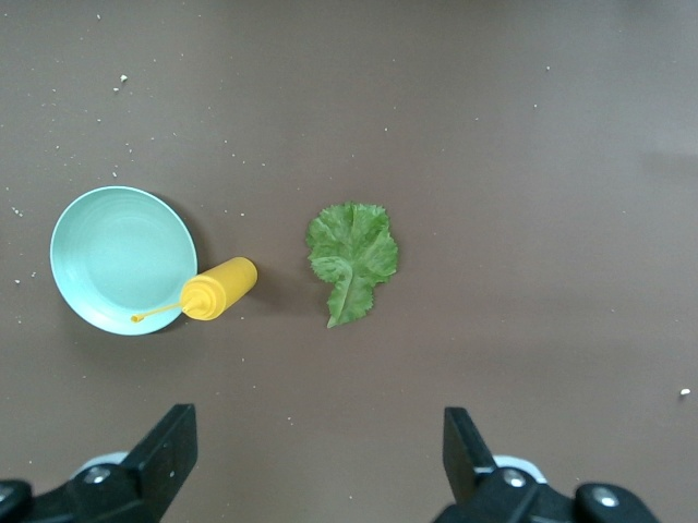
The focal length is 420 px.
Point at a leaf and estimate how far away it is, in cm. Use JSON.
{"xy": [352, 245], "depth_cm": 54.9}
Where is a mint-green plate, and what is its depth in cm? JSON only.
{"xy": [122, 247], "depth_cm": 57.0}
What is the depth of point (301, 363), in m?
0.589
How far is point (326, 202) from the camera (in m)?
0.552
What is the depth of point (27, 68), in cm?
54.1
